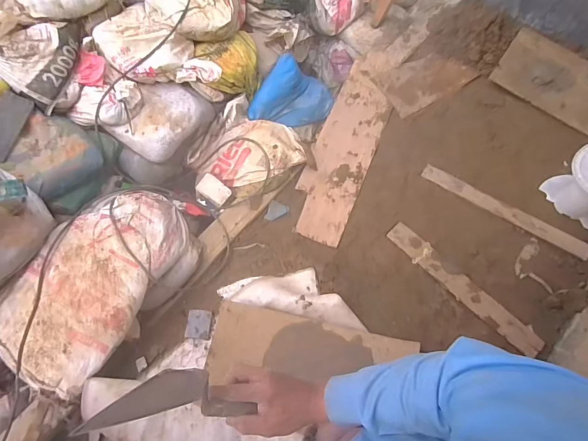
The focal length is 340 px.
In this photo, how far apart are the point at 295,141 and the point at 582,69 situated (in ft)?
5.953

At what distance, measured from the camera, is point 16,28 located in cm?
140.6

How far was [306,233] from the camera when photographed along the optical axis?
1.624 m

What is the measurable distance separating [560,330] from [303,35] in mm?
1833

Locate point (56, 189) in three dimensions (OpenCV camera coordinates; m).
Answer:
(-0.940, -0.122, 1.359)

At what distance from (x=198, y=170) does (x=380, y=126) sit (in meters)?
0.990

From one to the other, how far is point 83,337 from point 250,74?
136.5 centimetres

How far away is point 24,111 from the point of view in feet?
4.530

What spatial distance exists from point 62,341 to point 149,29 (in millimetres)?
1327

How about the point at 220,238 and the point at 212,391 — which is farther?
the point at 220,238

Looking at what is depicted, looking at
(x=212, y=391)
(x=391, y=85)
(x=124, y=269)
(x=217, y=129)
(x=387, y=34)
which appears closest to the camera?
(x=212, y=391)

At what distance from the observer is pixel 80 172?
1.413 m

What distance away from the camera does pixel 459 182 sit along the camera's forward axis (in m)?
1.729

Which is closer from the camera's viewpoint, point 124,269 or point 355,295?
point 124,269

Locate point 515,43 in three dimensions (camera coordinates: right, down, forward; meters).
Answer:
(1.345, -1.077, 2.088)

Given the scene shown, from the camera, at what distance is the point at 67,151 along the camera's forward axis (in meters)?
1.384

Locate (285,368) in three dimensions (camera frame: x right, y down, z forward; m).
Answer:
(-0.032, 0.585, 1.358)

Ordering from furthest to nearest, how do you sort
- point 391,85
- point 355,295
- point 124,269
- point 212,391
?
point 391,85
point 355,295
point 124,269
point 212,391

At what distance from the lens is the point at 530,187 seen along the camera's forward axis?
1727 millimetres

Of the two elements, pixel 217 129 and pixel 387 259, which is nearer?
pixel 387 259

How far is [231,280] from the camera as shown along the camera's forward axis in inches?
60.74

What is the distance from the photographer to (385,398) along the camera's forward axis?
0.410m

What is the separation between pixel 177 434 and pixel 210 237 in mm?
784
